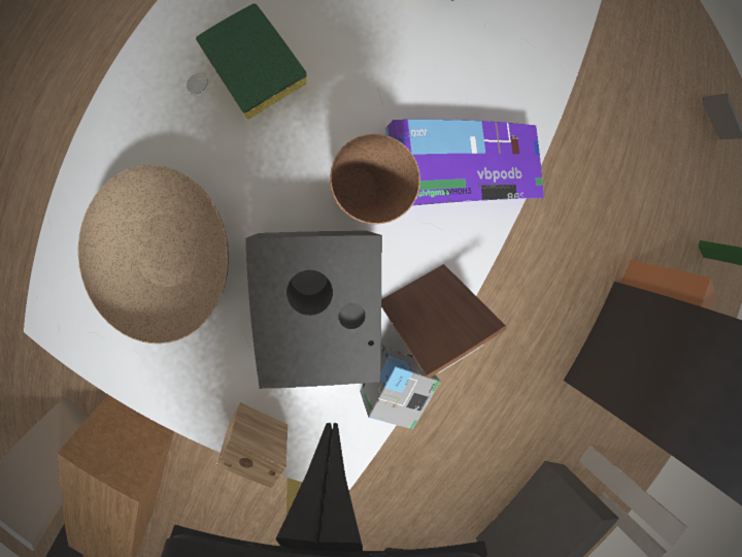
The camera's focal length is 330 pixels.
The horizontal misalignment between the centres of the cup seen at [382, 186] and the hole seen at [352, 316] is 0.113 meters.
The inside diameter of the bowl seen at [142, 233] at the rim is 0.166 meters.
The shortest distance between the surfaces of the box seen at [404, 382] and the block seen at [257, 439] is 0.098 meters.
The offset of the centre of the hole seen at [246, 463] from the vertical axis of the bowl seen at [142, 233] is 0.221 meters.
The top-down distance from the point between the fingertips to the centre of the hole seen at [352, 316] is 0.029 meters.
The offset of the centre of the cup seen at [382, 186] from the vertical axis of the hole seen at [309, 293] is 0.103 meters.
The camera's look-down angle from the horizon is 74°.
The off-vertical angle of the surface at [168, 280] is 90°.
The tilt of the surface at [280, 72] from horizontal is 0°.
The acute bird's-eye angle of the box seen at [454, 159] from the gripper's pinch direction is 6°.
